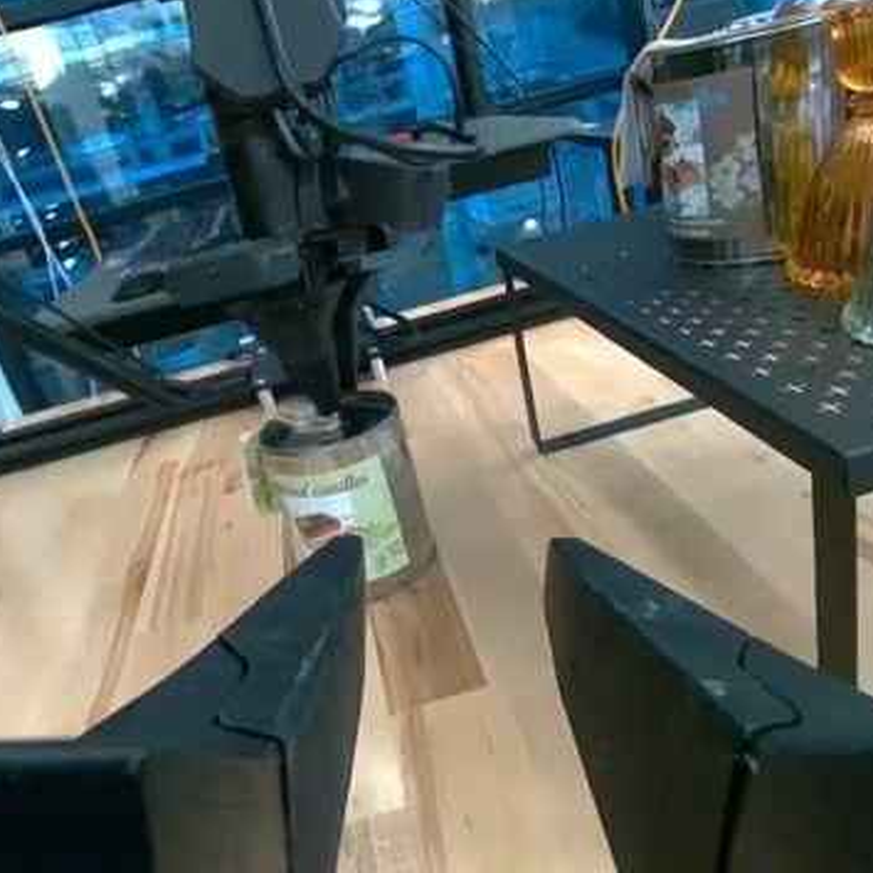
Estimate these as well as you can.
Verify: TCP axis passes within 2 inches of the silvery can @ <741, 99>. True or false? False
In the approach direction, what's the distance between the fingertips and the silvery can @ <741, 99>? No need to be exact. Around 9 inches to go.
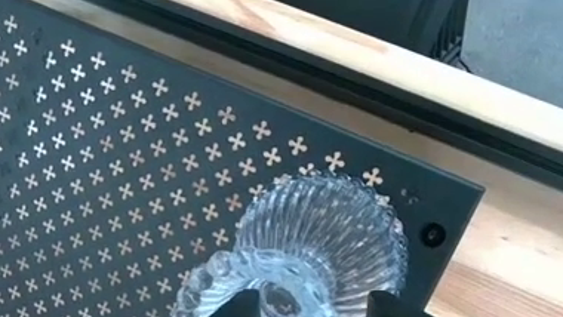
In the approach direction, what's the distance between the fingertips and the black perforated stand @ <40, 165>? No need to be exact. Around 5 inches to go.
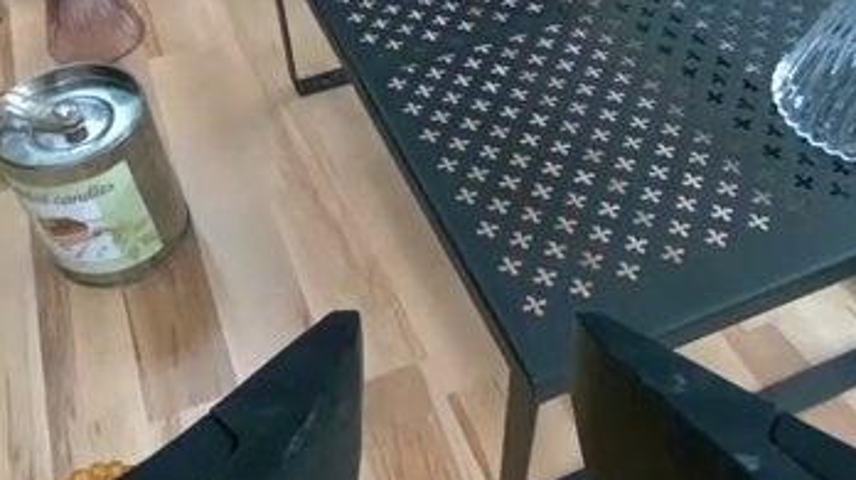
In the approach direction, what's the distance between the fingertips and the black perforated stand @ <562, 33>? No need to be exact. Around 9 inches to go.
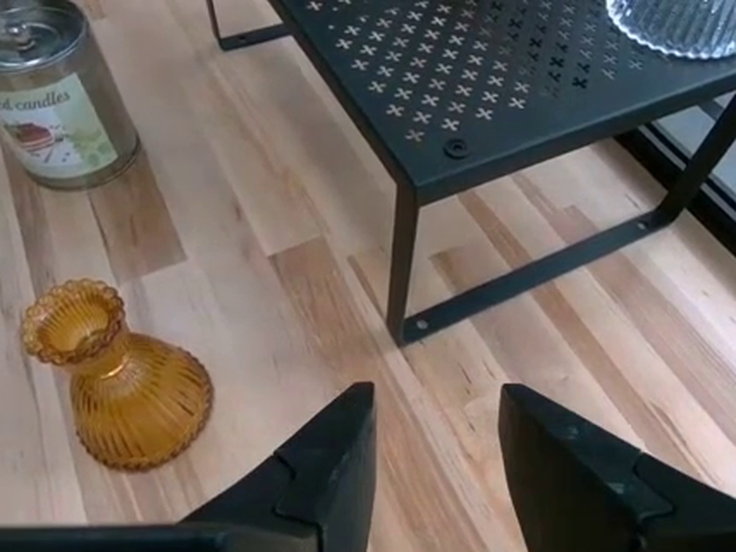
In the approach direction, what's the distance between the fingertips and the silvery can @ <23, 50>? No need to be exact. Around 9 inches to go.
